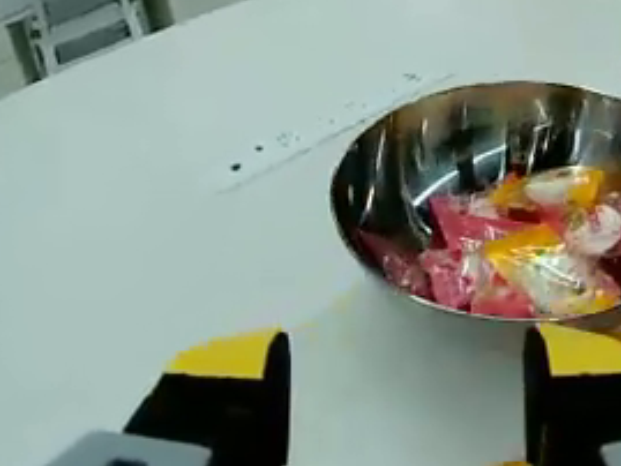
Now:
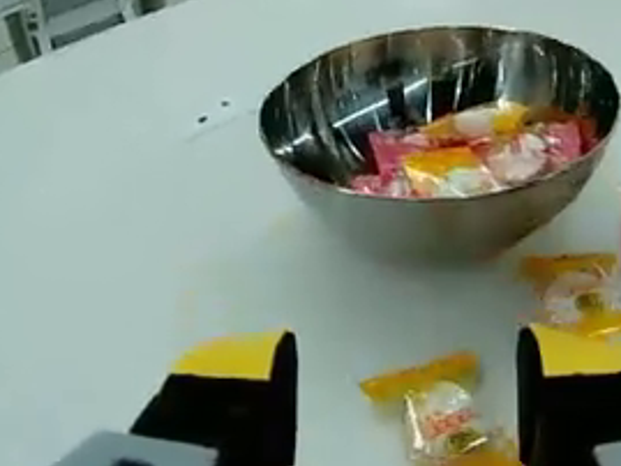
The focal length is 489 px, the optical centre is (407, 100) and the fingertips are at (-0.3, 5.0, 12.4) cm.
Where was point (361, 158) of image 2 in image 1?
[429, 231]
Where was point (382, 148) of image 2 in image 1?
[447, 217]
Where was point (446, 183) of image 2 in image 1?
[526, 265]
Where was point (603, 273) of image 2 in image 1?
out of view
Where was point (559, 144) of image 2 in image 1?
out of view
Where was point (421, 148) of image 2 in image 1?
[493, 223]
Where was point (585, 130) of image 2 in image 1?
out of view
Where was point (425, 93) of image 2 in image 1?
[498, 162]
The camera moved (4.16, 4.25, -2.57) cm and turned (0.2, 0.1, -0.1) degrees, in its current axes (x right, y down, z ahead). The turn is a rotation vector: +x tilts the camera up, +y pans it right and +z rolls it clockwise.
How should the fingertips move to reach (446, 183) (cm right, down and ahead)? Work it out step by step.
Same point in image 1: (526, 265)
Lens distortion: too large to triangulate
Estimated depth ≈ 26.0 cm
Right of the camera = (x - centre x) × depth / focal length = (446 - 407) × 26.0 / 489 = 2.1 cm
Down from the camera = (y - centre y) × depth / focal length = (183 - 100) × 26.0 / 489 = 4.4 cm
From the fingertips = (right, down, depth) - fingertips = (2.1, 4.4, 26.0) - (-0.3, 5.0, 12.4) = (2.4, -0.6, 13.6) cm
Between the fingers? no
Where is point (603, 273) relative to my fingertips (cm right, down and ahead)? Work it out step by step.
Same point in image 1: out of view, so can't triangulate
Estimated depth ≈ 22.8 cm
Right of the camera ≈ 10.2 cm
Down from the camera ≈ 9.0 cm
From the fingertips = (right, down, depth) - fingertips = (10.2, 9.0, 22.8) - (-0.3, 5.0, 12.4) = (10.5, 4.0, 10.4) cm
Between the fingers? no
